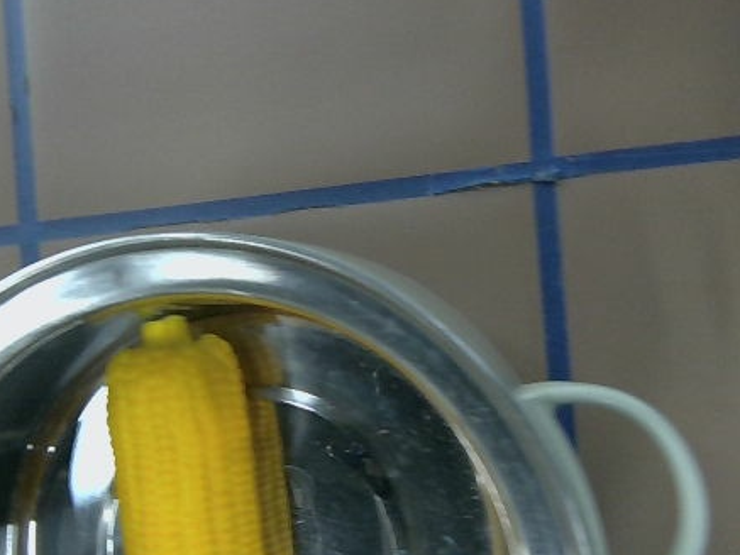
Comparing the surface at (195, 408) with the surface at (420, 9), the object at greater depth is the surface at (420, 9).
Comparing the surface at (78, 508) with the surface at (55, 217), the object at greater depth is the surface at (55, 217).
Measured point to point, the surface at (640, 344) and the surface at (78, 508) are 25 centimeters apart.
The camera's distance to the surface at (625, 168) comes out to 35 centimeters.
The surface at (640, 344) lies at roughly 34 centimeters from the camera.
The range from the camera to the surface at (632, 168) is 35 centimeters.
